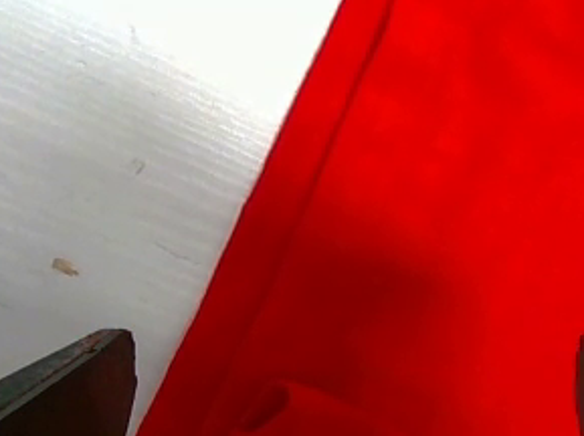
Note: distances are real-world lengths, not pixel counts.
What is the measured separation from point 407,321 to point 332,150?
0.05 m

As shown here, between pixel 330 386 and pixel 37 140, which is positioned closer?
pixel 37 140

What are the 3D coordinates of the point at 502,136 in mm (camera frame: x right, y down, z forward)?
(53, -21, 198)

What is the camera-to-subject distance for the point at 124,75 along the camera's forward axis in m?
0.18

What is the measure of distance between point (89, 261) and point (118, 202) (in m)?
0.02

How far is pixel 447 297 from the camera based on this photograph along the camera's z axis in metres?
0.21

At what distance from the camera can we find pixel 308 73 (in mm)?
188

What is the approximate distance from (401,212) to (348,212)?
0.044 feet

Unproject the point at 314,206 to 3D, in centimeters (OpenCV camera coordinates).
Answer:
(0.6, -0.3, 19.7)

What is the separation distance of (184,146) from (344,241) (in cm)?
4.5

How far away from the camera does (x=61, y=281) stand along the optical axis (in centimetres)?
19.6

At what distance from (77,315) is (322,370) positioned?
63 mm

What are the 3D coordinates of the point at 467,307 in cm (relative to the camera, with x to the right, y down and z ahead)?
(4.7, 2.4, 20.8)

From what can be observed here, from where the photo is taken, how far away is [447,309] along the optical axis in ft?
0.68

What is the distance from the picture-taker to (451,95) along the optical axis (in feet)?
0.64

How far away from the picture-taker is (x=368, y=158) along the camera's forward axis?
195 millimetres

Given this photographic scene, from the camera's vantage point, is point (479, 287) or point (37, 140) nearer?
point (37, 140)

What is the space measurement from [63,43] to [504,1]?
0.10 meters

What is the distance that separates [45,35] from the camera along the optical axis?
18.0cm

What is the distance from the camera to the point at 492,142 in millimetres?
198
